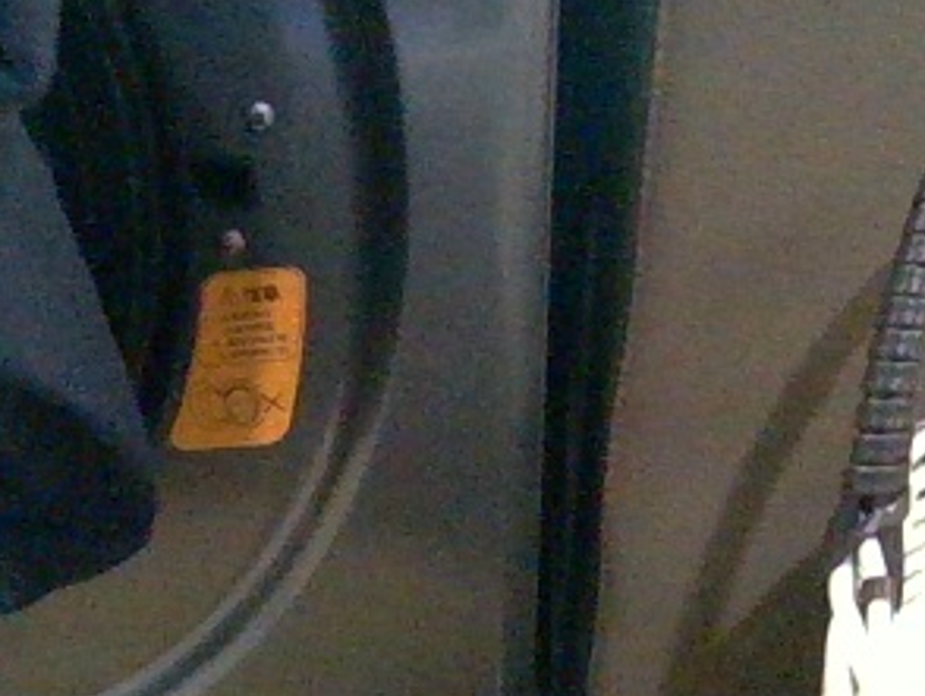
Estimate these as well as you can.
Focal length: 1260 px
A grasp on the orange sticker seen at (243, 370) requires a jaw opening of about 3.2 cm.
